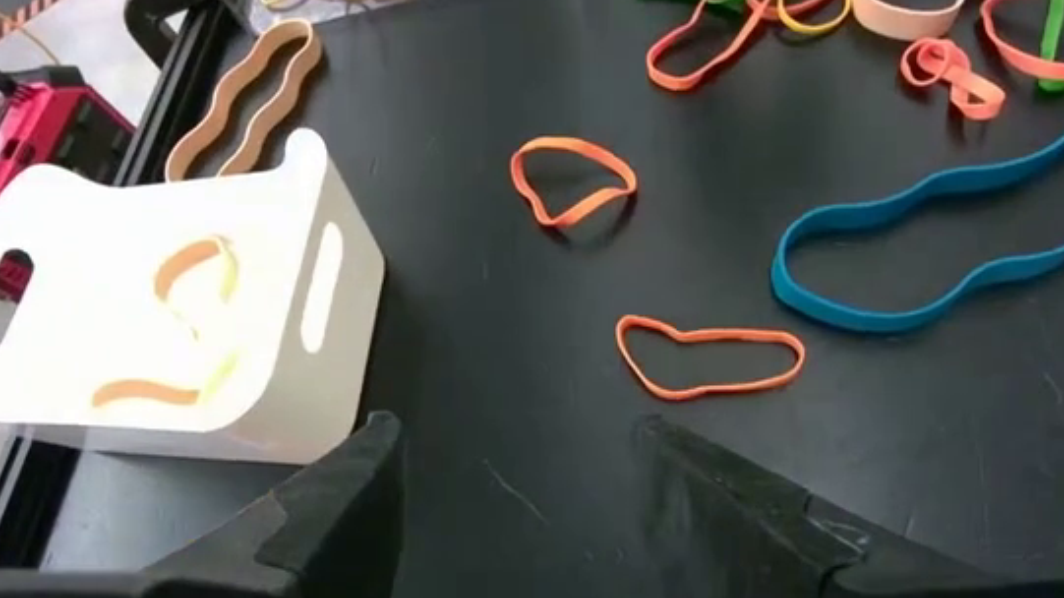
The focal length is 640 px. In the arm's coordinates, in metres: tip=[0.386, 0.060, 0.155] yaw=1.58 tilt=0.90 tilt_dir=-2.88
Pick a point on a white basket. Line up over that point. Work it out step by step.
White basket: at (150, 305)
Where the gripper would land: (615, 572)
Gap right in the image ≈ -0.241 m
Gap up in the image ≈ 0.153 m
Image right, in the arm's axes = (cos(yaw), sin(yaw)) = (cos(1.58), sin(1.58)) = (-0.009, 1.000)
Image up, in the arm's axes = (-sin(yaw), cos(yaw)) = (-1.000, -0.009)
Move = gap right × image right + gap up × image up = -0.241 × (-0.009, 1.000) + 0.153 × (-1.000, -0.009) = (-0.151, -0.242) m
New position = tip + move = (0.386, 0.060) + (-0.151, -0.242) = (0.235, -0.182) m
Distance to move = √((-0.151)² + (-0.242)²) = 0.285 m
Lined up already (within 0.02 m)? 0.285 ≥ 0.02, so no
